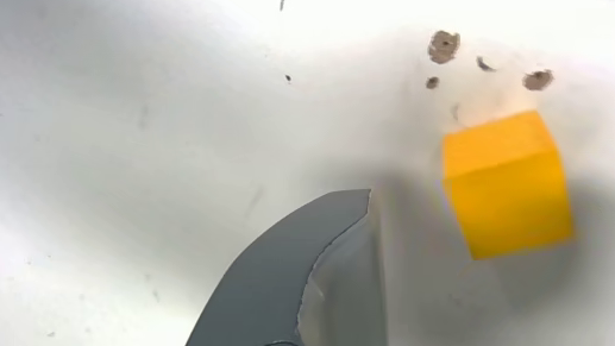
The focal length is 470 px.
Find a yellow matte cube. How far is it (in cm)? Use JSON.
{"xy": [503, 182], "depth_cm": 16.5}
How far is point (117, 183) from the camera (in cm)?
23.3
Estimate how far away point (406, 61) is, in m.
0.185
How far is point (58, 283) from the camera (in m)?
0.278
